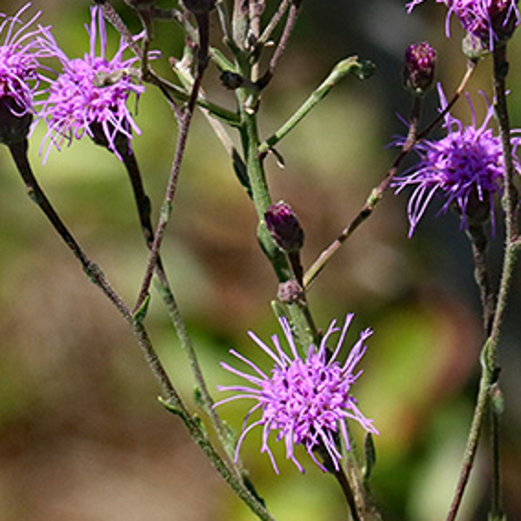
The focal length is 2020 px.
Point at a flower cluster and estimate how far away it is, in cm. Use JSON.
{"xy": [57, 96], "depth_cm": 25.9}
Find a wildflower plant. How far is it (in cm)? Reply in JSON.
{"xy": [226, 85], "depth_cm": 24.6}
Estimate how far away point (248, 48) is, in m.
0.25
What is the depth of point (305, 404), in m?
0.25
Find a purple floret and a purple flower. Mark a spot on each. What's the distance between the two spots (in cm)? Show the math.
Purple floret: pixel (463, 169), depth ≈ 26.6 cm
Purple flower: pixel (303, 395), depth ≈ 25.3 cm
Gap across the image ≈ 3.5 cm
Depth gap = 26.6 - 25.3 = 1.3 cm
Straight-line distance = sqrt(gap across the image^2 + depth gap^2) = sqrt(3.5^2 + 1.3^2) = 3.7 cm
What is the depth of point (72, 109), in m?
0.26
